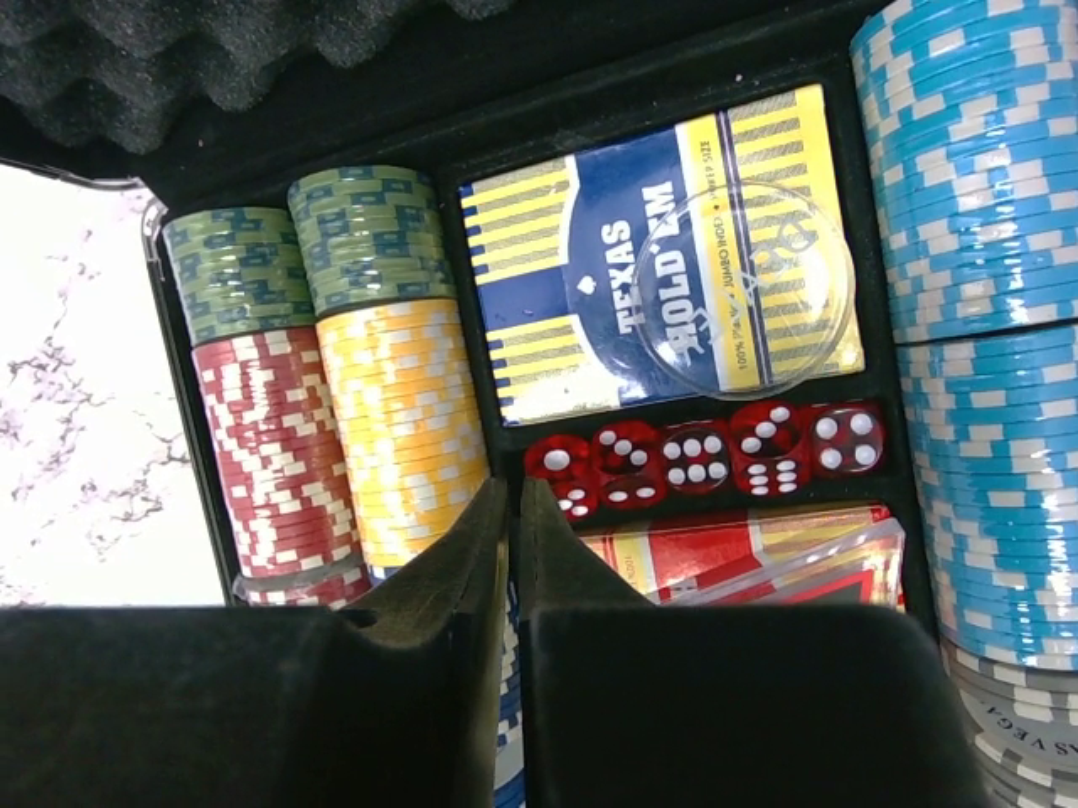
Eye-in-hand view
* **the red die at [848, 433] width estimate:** 16 mm
